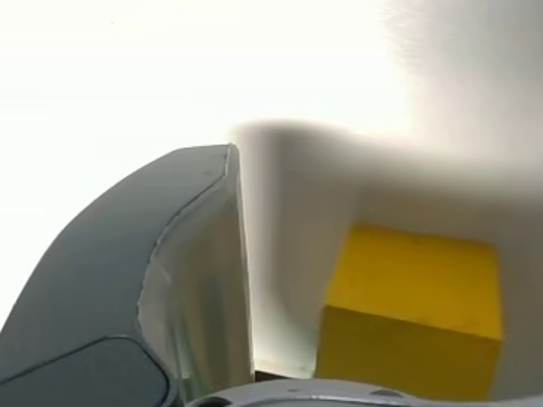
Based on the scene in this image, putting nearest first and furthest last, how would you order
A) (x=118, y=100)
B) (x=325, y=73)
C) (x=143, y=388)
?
(x=143, y=388), (x=325, y=73), (x=118, y=100)

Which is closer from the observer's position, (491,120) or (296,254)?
(491,120)

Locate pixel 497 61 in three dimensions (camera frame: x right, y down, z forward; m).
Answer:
(0.053, -0.034, 0.141)

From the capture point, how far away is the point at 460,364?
134 millimetres

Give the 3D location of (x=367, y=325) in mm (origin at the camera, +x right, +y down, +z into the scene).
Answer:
(22, 28, 135)

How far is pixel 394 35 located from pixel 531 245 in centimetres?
6.7

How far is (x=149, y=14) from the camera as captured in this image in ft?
0.524

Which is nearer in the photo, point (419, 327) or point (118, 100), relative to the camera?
point (419, 327)

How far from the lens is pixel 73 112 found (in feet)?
0.597

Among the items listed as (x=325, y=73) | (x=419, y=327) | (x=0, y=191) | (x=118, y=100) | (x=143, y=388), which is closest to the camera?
(x=143, y=388)

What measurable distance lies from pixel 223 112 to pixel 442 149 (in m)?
0.061

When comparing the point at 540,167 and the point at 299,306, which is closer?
the point at 540,167

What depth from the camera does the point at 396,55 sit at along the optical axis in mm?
147

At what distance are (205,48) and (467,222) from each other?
86mm

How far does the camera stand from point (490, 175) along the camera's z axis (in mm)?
154

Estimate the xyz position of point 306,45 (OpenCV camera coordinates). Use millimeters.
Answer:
(9, -41, 152)

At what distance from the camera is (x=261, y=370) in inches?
8.25

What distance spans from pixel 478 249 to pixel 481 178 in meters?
0.020

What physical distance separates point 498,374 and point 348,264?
70 millimetres

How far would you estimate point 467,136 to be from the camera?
15.1cm

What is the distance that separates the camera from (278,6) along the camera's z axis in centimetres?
14.9

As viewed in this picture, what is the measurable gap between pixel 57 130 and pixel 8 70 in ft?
0.080

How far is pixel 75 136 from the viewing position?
186mm
